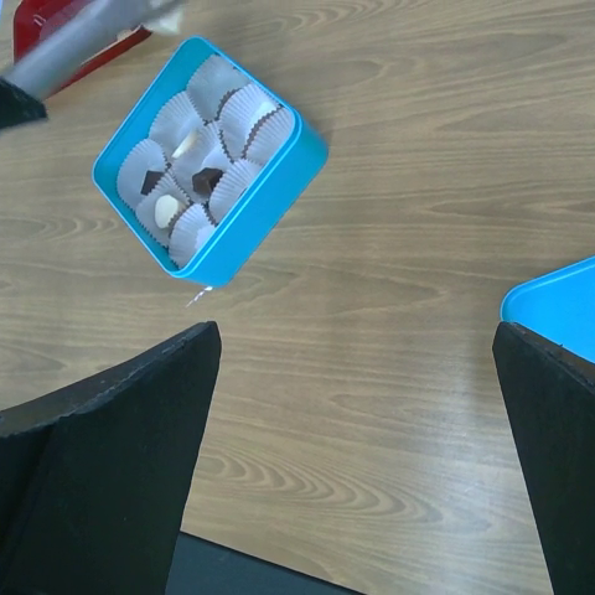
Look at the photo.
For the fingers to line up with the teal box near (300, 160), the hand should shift 4.7 cm to the left.
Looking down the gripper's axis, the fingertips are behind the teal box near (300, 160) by 29.9 cm.
